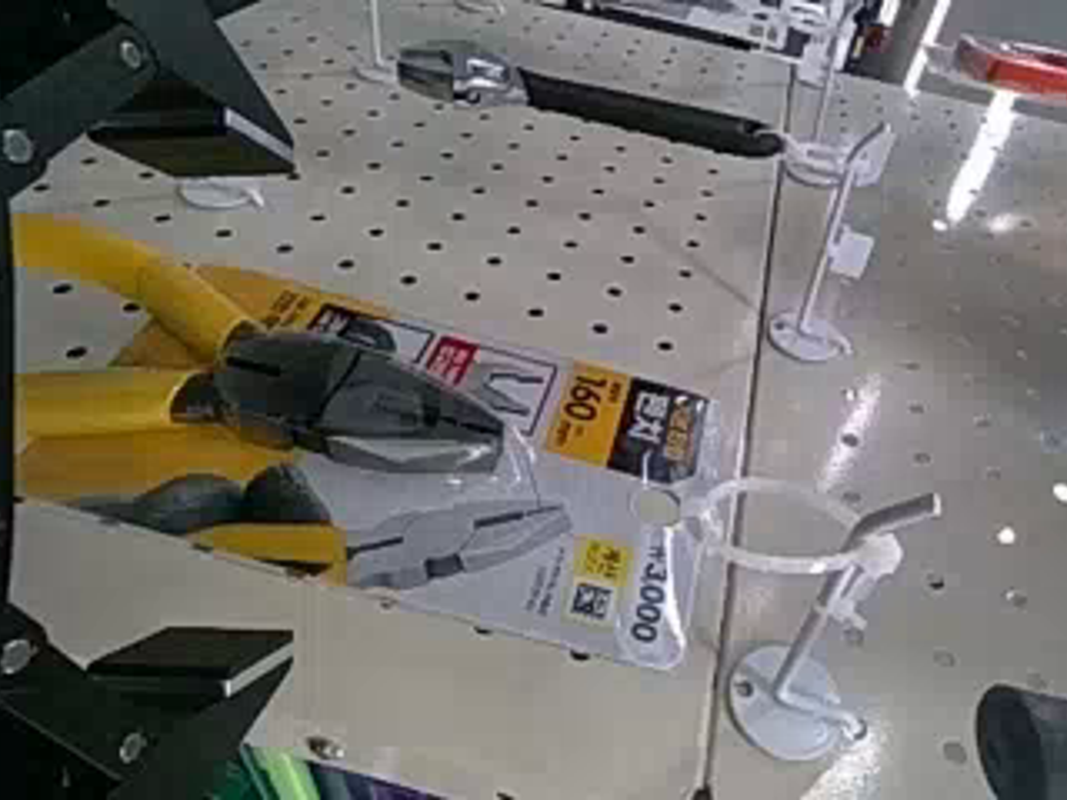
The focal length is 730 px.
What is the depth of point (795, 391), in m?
0.30
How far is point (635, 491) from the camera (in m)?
0.15
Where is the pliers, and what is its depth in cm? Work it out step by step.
Location: (428, 545)
Opposite edges: (348, 561), (568, 523)
Size in pixels = sqrt((568 - 348)^2 + (561 - 523)^2) = 223 px
Physical size: about 4.2 cm
Distance from the camera = focal length * physical size / size in pixels = 730 * 4.2 / 223 = 13.7 cm
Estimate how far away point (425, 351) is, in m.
0.17
